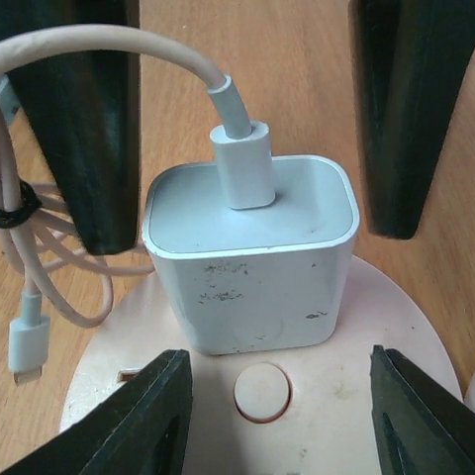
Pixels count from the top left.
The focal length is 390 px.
Question: If you stood beside the camera facing the same way as the lens, which side is the plug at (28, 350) on, right or left?
Answer: left

Question: Which side of the plug, right or left from the camera's view, can a gripper come in from sideways with no risk of bumping the round button at (261, 390)?
Answer: left

